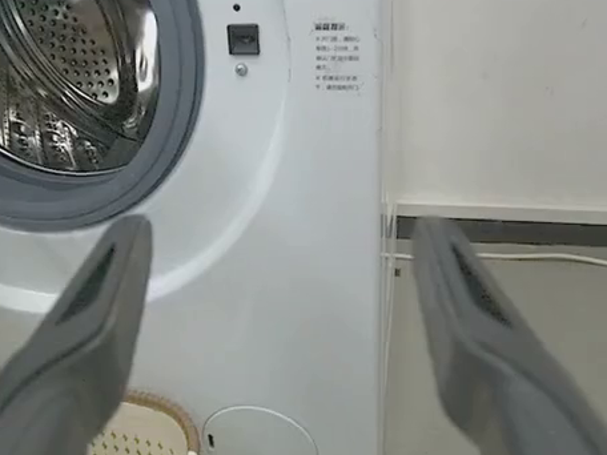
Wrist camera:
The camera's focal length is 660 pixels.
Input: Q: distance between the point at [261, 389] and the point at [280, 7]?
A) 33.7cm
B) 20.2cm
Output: A) 33.7cm
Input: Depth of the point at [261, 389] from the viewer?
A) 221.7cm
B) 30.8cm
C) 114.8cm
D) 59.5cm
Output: D) 59.5cm
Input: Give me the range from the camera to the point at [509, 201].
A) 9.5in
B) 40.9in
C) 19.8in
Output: B) 40.9in
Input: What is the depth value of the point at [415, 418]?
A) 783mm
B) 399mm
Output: A) 783mm
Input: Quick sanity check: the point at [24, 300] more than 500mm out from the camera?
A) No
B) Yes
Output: B) Yes
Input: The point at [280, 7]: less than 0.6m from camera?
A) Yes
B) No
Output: A) Yes
